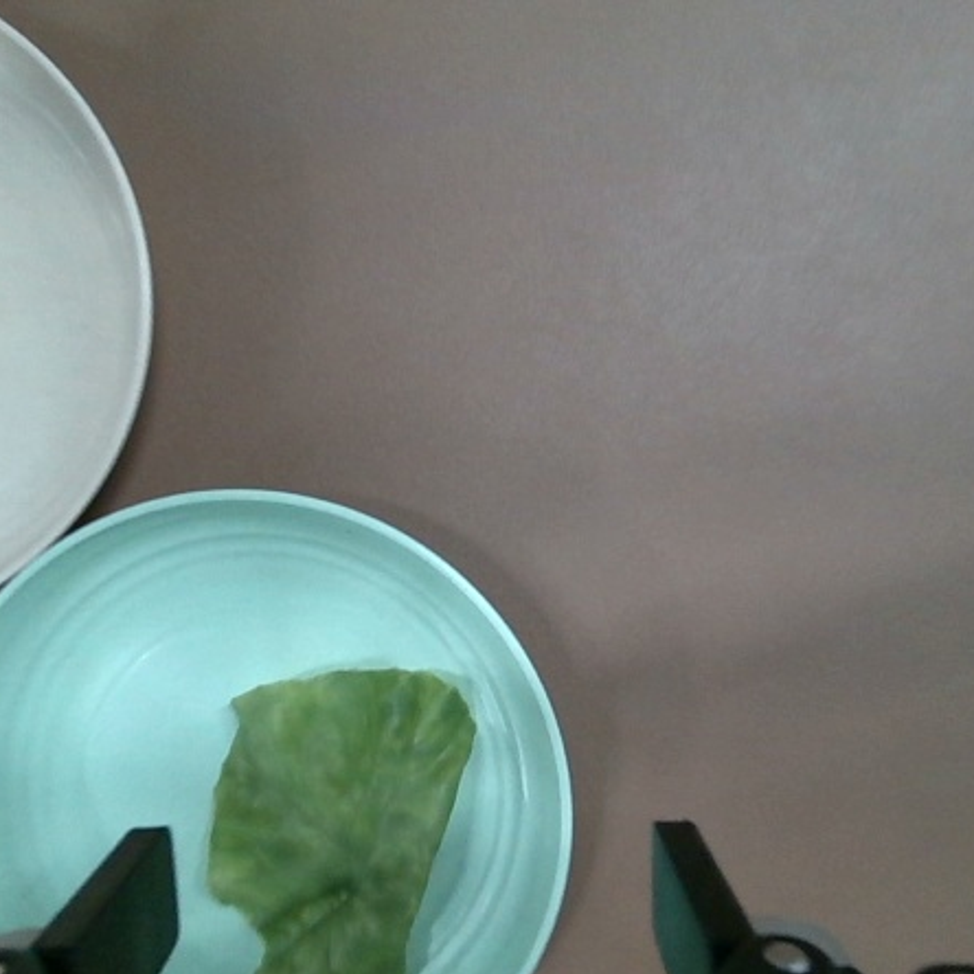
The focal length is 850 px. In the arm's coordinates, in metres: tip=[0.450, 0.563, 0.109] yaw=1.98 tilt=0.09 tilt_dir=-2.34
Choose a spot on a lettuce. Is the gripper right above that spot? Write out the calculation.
Lettuce: pixel (341, 823)
Going straight down, the gripper lands at: (444, 720)
Gap right in the picture ≈ -0.031 m
Gap up in the picture ≈ -0.030 m
Picture right, in the arm's axes = (cos(yaw), sin(yaw)) = (cos(1.98), sin(1.98)) = (-0.398, 0.917)
Picture up, in the arm's axes = (-sin(yaw), cos(yaw)) = (-0.917, -0.398)
Move = gap right × picture right + gap up × picture up = -0.031 × (-0.398, 0.917) + (-0.030) × (-0.917, -0.398) = (0.040, -0.016) m
Target = tip + move = (0.450, 0.563) + (0.040, -0.016) = (0.490, 0.547) m
Distance to move = √(0.040² + (-0.016)²) = 0.043 m
Lined up (within 0.02 m)? 0.043 ≥ 0.02, so no
